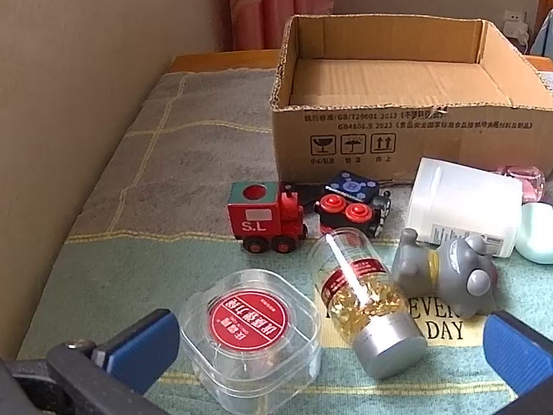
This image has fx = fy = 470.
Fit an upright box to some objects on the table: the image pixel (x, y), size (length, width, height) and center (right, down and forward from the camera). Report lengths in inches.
clear glitter bottle: [368, 310], [3.8, 1.6, 1.6], [2.0, 2.4, 11.0] in
red toy train: [263, 216], [2.0, 1.0, 1.8], [-0.2, 0.4, 13.4] in

